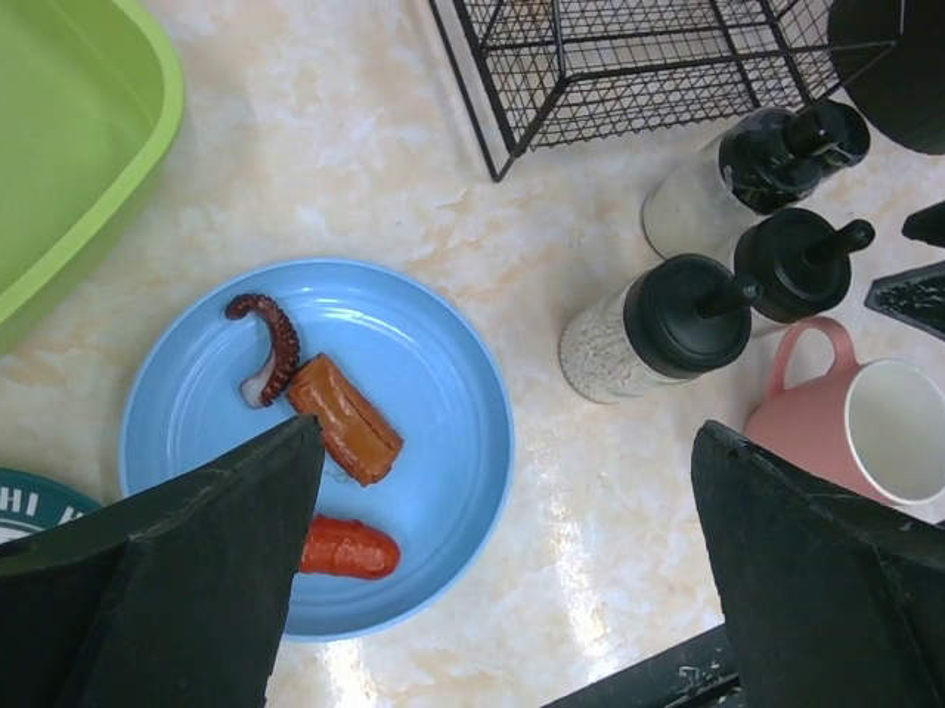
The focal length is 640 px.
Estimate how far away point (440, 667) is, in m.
0.35
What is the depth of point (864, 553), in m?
0.08
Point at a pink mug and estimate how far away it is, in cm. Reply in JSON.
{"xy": [892, 446], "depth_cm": 39.1}
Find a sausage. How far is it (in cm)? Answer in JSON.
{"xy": [349, 549], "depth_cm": 31.9}
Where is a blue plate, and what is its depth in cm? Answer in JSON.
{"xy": [371, 317], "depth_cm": 37.1}
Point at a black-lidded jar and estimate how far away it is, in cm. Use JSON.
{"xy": [662, 332], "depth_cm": 31.1}
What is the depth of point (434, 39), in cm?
43.7
